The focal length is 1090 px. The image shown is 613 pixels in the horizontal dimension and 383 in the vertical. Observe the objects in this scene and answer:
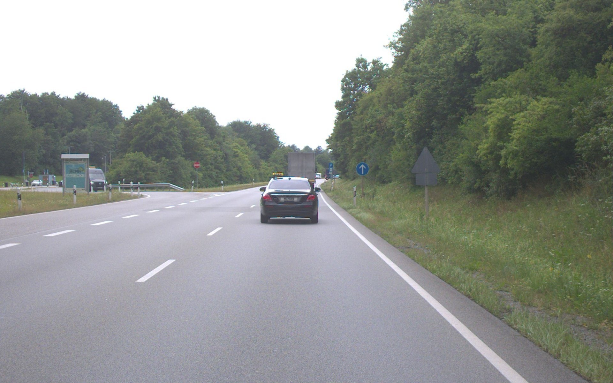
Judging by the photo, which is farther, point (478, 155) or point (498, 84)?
point (498, 84)

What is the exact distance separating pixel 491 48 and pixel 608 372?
122 feet

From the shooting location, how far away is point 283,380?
321 inches

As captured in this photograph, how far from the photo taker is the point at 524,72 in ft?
130

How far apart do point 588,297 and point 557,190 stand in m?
17.0

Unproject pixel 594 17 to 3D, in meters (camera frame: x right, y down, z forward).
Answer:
(8.33, -4.85, 31.36)

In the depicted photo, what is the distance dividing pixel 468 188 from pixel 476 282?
32.2 meters

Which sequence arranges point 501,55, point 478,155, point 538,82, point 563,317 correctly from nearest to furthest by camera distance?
1. point 563,317
2. point 538,82
3. point 478,155
4. point 501,55

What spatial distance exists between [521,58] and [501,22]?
5.29 feet

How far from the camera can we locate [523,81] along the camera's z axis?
3554 centimetres

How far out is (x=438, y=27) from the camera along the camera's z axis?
2366 inches

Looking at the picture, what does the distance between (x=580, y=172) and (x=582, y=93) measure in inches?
84.6

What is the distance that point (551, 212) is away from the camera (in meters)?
27.3

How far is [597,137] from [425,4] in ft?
157

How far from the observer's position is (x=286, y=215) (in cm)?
3311

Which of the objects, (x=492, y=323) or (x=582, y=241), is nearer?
(x=492, y=323)

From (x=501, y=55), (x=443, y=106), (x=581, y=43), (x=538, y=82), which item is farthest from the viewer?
(x=443, y=106)

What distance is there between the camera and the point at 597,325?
1154 cm

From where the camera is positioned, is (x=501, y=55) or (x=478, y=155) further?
(x=501, y=55)

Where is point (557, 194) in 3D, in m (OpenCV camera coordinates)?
(6.95, 0.18, 30.02)

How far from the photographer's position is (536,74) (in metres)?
35.5

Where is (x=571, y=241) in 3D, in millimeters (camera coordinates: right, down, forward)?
(4703, 944, 19316)

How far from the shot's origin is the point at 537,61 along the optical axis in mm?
39196
